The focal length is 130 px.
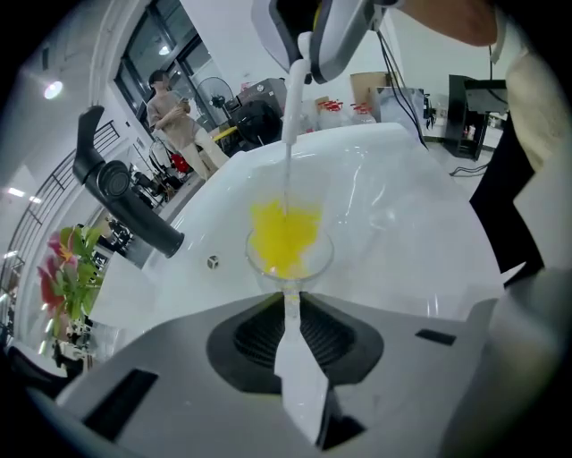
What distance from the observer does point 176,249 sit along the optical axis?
159 mm

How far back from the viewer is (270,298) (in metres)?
0.098

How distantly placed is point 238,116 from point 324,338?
1886 mm

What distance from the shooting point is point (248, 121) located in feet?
4.210

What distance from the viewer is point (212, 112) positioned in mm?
1946

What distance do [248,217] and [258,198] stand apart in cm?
3.6

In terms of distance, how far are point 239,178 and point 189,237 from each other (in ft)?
0.464

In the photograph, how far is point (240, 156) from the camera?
318mm

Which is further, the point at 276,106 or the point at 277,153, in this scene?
the point at 276,106

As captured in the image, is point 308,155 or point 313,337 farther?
point 308,155

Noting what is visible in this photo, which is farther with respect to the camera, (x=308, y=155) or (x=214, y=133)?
(x=214, y=133)

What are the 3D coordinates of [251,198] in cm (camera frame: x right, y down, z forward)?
(-5.7, -4.6, 20.3)

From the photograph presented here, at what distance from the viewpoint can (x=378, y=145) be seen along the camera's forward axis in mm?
165

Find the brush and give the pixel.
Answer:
(285, 234)

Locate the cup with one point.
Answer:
[310,266]

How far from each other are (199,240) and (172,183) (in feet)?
14.051

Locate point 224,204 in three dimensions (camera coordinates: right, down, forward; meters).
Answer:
(-0.104, -0.038, 0.207)

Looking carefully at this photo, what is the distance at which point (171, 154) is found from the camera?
2637 mm

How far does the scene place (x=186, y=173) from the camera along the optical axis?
10.165 feet
